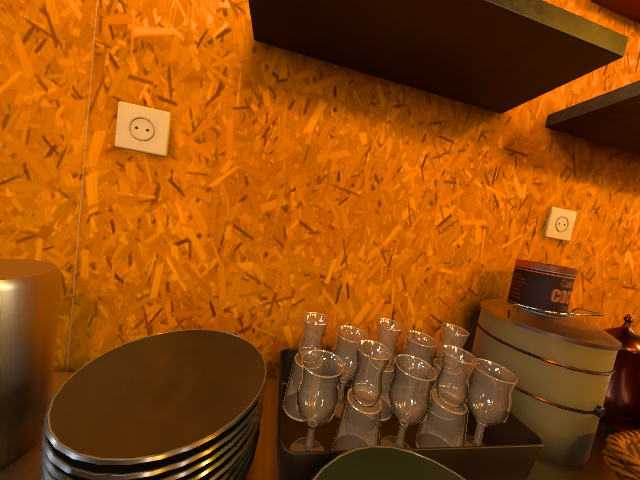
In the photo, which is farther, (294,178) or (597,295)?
(597,295)

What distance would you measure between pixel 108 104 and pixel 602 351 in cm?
101.1

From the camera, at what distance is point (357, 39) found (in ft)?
1.366

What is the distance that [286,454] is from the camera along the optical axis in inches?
11.27

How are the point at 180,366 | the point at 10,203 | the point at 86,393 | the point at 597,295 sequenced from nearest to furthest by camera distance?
the point at 86,393
the point at 180,366
the point at 10,203
the point at 597,295

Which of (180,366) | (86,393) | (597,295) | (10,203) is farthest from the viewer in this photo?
(597,295)

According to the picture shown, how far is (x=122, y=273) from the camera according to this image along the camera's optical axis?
0.461 metres

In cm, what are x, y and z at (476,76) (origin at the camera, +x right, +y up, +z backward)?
(31.8, 33.2, -46.0)

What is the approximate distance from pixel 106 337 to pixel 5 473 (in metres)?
0.209

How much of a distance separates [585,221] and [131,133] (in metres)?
1.159

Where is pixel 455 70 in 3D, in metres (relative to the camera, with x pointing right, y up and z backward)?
(0.271, 0.339, -0.453)

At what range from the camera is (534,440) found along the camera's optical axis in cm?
37.8

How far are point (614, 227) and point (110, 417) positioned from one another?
3.996ft

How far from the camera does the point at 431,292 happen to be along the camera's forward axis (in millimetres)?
590

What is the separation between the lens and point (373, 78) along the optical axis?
50.9 cm

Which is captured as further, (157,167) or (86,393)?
(157,167)

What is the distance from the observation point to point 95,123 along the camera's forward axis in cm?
42.8

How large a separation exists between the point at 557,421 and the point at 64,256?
3.230 feet

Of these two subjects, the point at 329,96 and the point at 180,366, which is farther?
the point at 329,96

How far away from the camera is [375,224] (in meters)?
0.545

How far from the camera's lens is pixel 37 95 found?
0.409 meters

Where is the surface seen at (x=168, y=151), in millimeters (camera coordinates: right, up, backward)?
(-304, 178, -453)

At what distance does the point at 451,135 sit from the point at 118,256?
79.2 centimetres
